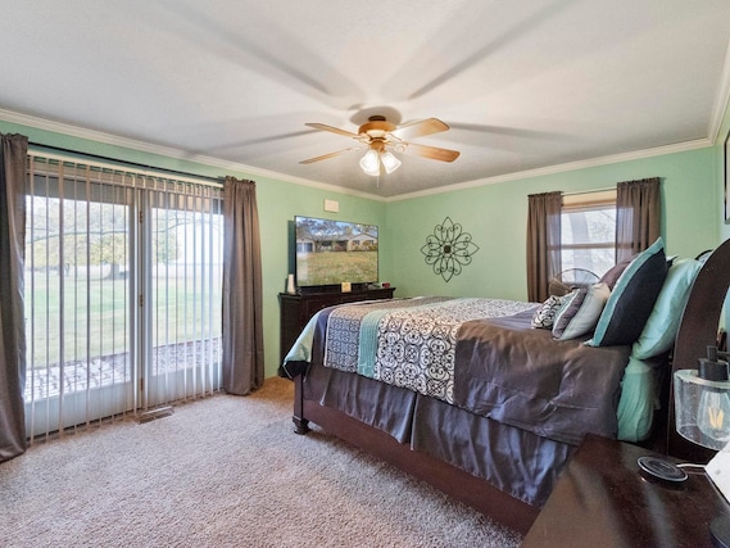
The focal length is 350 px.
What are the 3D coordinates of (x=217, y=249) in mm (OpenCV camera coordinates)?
(-1519, -252, 3577)

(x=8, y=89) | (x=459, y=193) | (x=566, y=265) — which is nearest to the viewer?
(x=8, y=89)

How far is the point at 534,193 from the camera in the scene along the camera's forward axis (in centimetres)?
404

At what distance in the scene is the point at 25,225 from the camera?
245cm

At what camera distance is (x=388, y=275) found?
5.55 meters

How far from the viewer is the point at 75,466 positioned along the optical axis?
2269 millimetres

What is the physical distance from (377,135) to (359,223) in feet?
8.22

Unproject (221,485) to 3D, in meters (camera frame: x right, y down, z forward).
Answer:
(-0.86, 1.27, 2.08)

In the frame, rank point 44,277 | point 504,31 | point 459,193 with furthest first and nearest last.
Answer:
point 459,193
point 44,277
point 504,31

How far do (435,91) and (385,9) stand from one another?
0.76 metres

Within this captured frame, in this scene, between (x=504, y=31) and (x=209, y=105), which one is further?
(x=209, y=105)

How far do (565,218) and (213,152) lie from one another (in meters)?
3.74

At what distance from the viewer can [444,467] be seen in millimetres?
1924

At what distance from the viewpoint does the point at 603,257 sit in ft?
12.0

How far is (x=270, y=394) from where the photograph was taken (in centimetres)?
358

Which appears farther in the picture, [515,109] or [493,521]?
[515,109]

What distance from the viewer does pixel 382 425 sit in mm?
2181

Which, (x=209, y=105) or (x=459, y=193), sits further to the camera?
(x=459, y=193)

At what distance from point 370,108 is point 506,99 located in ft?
2.97

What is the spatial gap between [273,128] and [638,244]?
3.48 m

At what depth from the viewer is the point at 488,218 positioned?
174 inches

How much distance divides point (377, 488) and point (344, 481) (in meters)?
0.21

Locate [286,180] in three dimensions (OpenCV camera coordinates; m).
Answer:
(-0.95, -1.14, 4.22)
